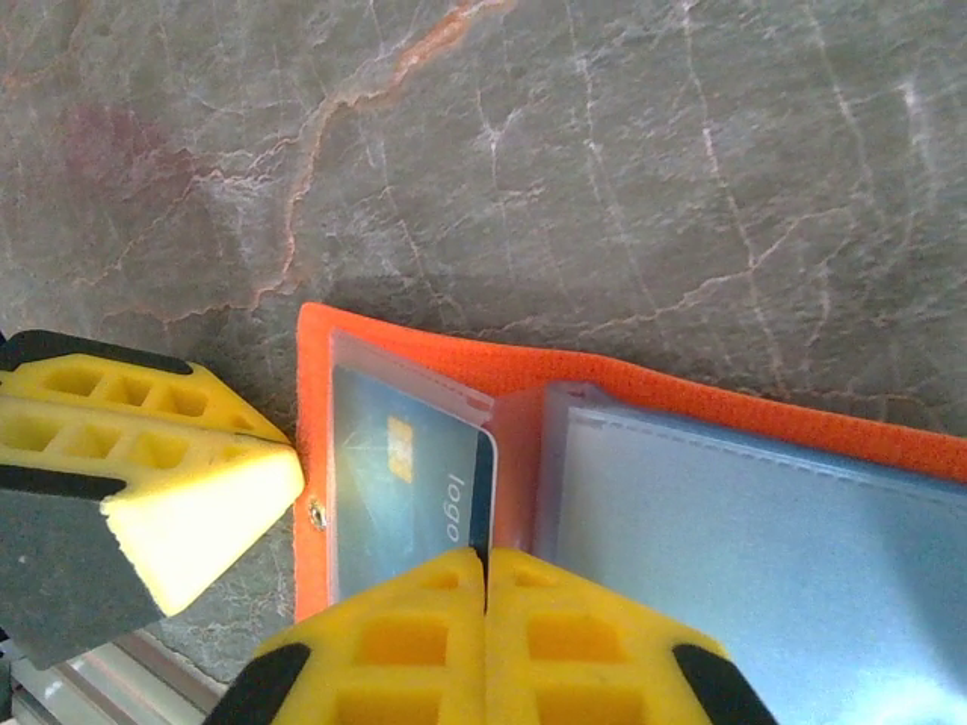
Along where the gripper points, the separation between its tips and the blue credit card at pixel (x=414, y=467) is 1.7 cm.
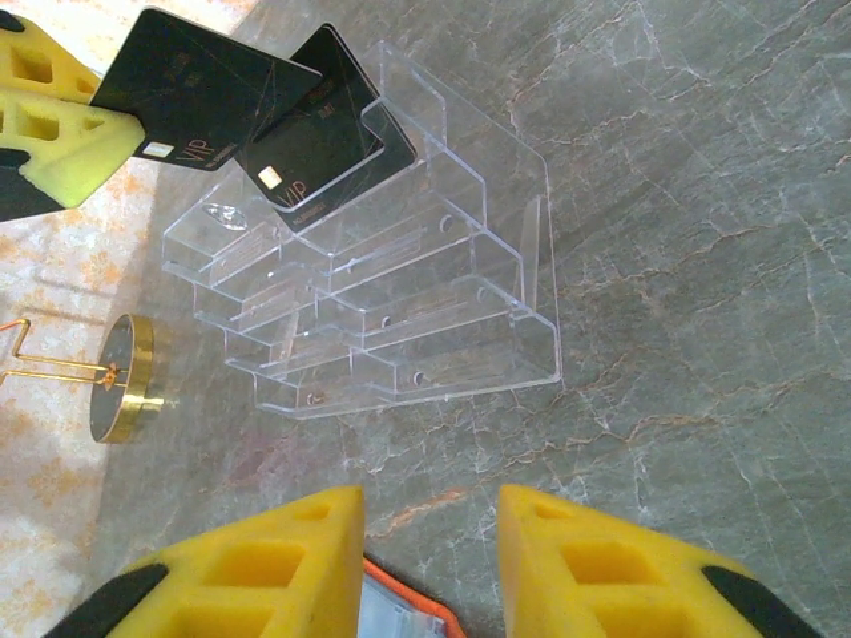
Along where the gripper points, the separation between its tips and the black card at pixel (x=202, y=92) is 11.7 cm.
